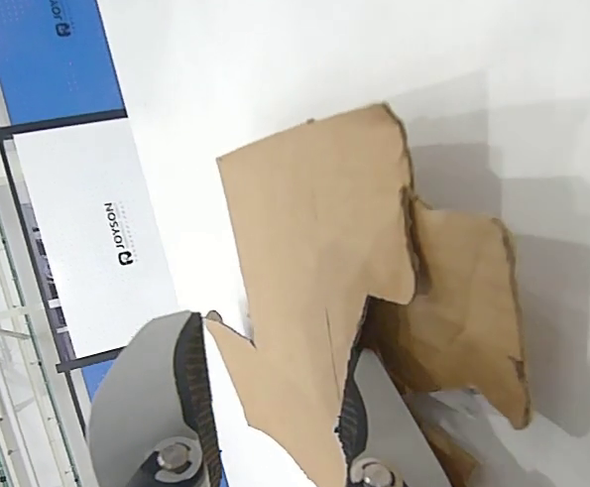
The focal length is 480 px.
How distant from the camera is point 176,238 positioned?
486 millimetres

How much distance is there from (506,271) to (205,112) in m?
0.216

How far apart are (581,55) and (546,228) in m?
0.026

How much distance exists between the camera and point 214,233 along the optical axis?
0.314 m

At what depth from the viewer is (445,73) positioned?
0.104 m

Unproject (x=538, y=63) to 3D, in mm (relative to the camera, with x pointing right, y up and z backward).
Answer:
(38, 28, -84)

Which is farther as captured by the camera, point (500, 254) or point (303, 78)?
point (303, 78)

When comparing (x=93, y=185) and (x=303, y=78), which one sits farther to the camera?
(x=93, y=185)

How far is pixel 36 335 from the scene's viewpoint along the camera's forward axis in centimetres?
527.0

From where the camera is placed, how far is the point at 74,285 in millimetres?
2818

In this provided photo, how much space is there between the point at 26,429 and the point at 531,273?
6.160 m

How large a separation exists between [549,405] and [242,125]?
17.3 cm

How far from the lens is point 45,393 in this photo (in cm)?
510.9

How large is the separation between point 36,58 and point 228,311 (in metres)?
3.387

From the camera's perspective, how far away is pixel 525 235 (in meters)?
0.090

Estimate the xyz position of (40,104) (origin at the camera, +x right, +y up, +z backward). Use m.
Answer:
(-1.554, 0.845, -3.047)

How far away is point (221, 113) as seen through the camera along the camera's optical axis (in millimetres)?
248

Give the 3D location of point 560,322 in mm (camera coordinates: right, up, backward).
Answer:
(47, -14, -85)

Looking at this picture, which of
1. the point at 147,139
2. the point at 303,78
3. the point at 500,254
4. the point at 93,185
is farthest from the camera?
the point at 93,185

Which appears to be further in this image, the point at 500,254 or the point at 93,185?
the point at 93,185

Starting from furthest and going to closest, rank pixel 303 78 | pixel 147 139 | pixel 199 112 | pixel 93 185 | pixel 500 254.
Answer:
pixel 93 185
pixel 147 139
pixel 199 112
pixel 303 78
pixel 500 254

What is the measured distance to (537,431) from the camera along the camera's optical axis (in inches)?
3.60

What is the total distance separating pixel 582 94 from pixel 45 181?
128.25 inches
